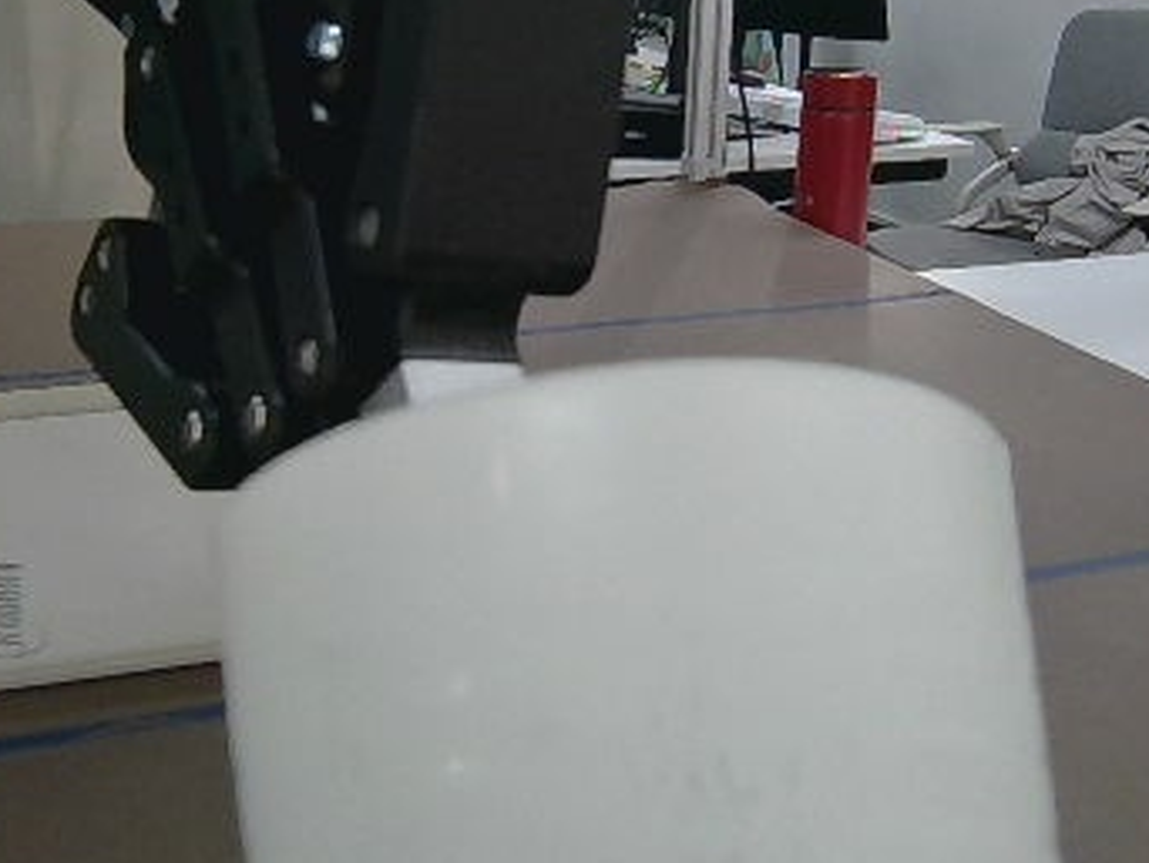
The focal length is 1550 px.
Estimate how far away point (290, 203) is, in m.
0.207
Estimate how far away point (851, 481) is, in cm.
12.8
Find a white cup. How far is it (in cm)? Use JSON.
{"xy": [629, 676], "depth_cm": 12.1}
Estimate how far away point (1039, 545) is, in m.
0.715
